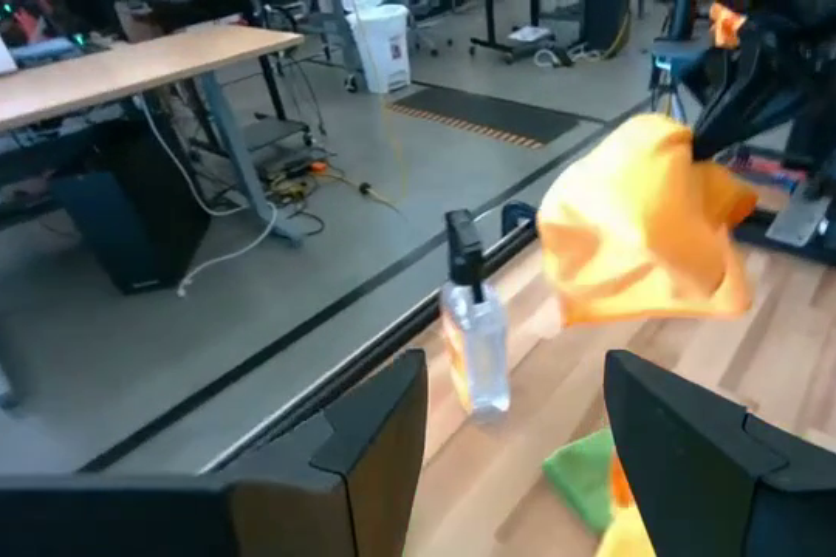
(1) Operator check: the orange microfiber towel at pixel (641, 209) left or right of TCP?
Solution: right
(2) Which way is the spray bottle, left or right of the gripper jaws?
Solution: left
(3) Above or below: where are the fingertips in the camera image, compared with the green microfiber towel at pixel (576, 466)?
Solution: above
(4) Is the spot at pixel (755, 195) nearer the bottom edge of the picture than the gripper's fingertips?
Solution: no
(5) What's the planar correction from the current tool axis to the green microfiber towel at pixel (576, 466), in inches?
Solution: right: 3.3 in; down: 10.1 in
